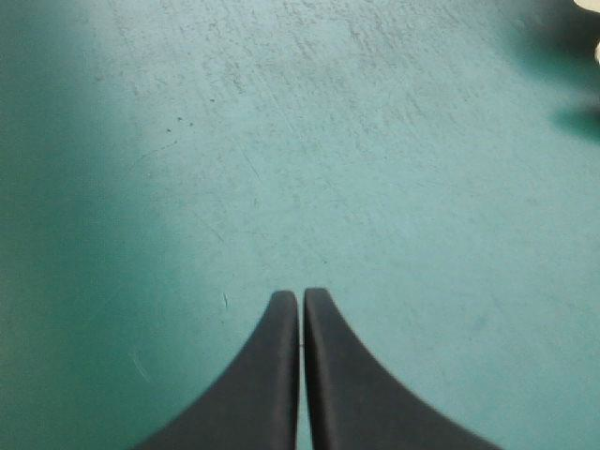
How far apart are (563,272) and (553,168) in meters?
0.09

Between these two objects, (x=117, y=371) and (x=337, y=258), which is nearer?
(x=117, y=371)

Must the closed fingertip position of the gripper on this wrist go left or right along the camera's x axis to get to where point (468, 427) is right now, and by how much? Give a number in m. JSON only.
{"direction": "right", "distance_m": 0.084}

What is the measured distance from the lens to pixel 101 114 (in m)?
0.34

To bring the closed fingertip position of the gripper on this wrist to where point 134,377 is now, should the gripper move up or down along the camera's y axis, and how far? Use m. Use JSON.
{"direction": "down", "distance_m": 0.059}

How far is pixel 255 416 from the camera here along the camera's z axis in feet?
0.22

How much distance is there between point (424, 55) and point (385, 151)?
0.386 feet

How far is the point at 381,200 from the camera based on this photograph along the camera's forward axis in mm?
311

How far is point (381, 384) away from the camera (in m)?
0.07

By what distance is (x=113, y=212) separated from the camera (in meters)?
0.30

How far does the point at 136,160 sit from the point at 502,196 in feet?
0.82

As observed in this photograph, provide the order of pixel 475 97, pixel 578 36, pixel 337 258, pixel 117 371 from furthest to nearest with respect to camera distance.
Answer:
pixel 578 36 → pixel 475 97 → pixel 337 258 → pixel 117 371

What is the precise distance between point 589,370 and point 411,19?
31.8 centimetres

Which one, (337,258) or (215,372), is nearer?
(215,372)

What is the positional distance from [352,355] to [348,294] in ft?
0.63

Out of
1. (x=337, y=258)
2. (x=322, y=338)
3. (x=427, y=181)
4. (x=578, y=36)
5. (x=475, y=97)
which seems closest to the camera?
(x=322, y=338)

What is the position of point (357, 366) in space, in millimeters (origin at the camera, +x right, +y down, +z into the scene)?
(11, 28, 80)

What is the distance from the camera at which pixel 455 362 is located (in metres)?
0.25

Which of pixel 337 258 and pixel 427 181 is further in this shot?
pixel 427 181

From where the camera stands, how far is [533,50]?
0.41 metres

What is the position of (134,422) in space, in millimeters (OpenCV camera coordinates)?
(-79, 108, 229)

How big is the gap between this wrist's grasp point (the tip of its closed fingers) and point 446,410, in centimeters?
15.9

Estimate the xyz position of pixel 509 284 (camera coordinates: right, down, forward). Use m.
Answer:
(0.128, 0.050, 0.280)

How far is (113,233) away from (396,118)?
21.7 cm

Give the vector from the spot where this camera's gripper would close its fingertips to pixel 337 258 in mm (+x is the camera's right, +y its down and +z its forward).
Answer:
(24, 3, 165)

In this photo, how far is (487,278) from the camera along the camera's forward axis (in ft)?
0.92

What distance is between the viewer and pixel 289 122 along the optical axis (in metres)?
0.35
